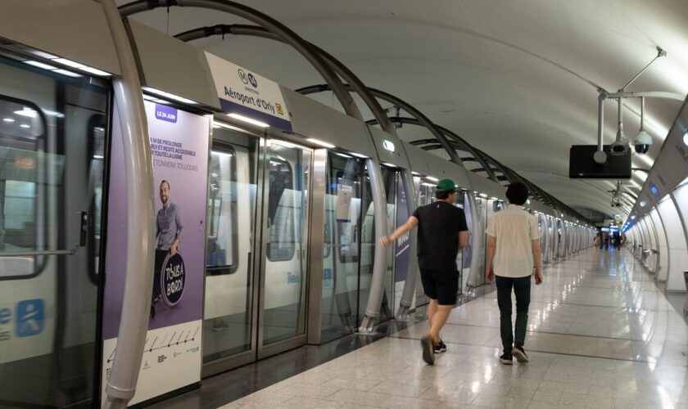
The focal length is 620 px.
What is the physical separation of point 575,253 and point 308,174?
44.8 metres

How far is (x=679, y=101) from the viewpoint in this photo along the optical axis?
979 cm

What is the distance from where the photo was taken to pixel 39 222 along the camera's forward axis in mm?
3947

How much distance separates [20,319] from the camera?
3.87 meters

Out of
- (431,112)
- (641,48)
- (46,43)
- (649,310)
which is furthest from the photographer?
(431,112)

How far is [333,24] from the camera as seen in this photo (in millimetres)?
9781

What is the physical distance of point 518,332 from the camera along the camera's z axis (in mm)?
6590

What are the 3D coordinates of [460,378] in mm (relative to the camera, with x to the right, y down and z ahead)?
(1085, 1618, 5766)

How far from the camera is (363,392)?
17.1 ft

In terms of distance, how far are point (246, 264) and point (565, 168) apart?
25139mm

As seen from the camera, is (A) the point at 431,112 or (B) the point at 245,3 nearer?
(B) the point at 245,3

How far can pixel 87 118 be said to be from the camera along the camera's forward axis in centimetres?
424

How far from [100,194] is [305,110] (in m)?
2.81

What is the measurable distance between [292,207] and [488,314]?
15.7 feet

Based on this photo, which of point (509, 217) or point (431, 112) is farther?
point (431, 112)

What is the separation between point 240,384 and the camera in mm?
5461

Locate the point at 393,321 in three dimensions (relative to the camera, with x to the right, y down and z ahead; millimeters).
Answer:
(760, 1790, 9508)

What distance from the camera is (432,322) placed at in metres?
6.49

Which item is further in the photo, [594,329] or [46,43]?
[594,329]

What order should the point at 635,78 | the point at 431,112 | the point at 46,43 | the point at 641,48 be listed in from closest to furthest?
the point at 46,43 < the point at 641,48 < the point at 635,78 < the point at 431,112

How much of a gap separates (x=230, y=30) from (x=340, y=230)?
9.44 ft

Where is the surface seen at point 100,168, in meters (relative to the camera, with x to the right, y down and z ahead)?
(-1.70, -0.25, 4.32)

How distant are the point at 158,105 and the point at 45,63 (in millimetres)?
1099
